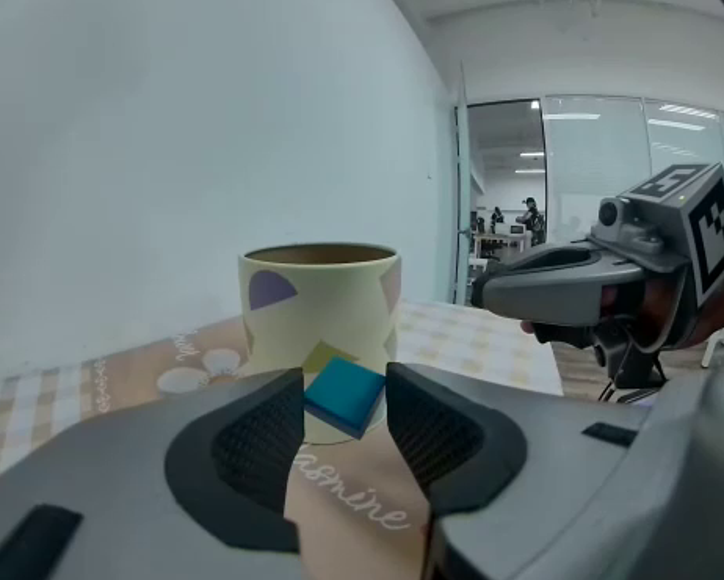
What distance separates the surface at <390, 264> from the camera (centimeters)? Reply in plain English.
The depth is 20.9 centimetres.

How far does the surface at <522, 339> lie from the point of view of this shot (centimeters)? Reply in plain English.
Approximately 41.4 centimetres.

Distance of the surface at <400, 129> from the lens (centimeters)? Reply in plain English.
The camera is 105.8 centimetres from the surface at <400, 129>.

